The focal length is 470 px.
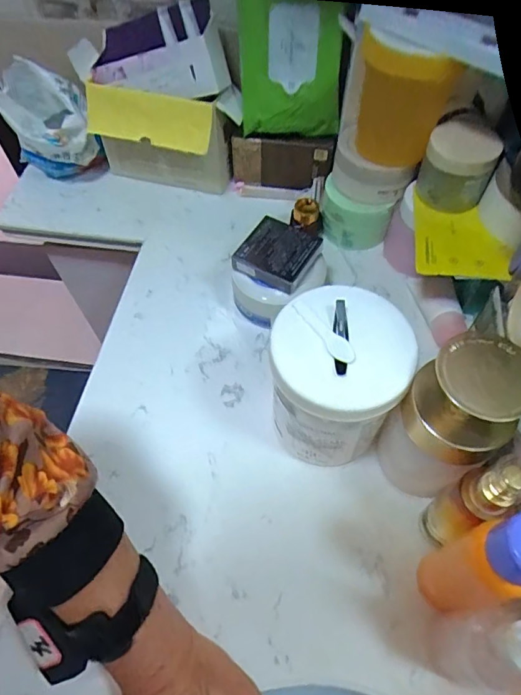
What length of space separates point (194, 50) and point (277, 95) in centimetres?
10.2

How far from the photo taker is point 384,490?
1.401 feet

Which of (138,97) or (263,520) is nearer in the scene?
(263,520)

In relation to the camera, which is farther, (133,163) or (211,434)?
(133,163)

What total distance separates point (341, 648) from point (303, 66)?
22.77 inches

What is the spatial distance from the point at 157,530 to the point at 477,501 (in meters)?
0.262

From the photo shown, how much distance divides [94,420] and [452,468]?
1.088 ft

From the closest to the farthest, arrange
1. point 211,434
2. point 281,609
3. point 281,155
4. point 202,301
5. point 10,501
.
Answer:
point 10,501 < point 281,609 < point 211,434 < point 202,301 < point 281,155

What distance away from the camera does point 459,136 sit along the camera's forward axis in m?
0.472

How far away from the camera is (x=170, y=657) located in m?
0.327

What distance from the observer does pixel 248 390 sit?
1.612 feet

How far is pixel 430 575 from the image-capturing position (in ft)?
1.272

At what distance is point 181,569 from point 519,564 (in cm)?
26.1

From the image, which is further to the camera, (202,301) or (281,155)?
(281,155)

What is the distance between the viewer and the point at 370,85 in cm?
46.7

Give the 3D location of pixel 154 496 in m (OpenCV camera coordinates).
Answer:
(-0.097, 0.137, 0.434)

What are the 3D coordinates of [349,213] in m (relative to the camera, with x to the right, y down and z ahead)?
(0.105, -0.158, 0.554)

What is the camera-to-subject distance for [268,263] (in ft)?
1.590

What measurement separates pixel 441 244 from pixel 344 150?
16.2 centimetres

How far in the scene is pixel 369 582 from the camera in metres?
0.396

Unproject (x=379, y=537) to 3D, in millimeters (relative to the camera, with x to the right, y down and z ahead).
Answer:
(104, 165, 410)

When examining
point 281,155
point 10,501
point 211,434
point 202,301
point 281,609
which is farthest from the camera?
point 281,155

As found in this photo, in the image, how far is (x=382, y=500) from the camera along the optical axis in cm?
42.3
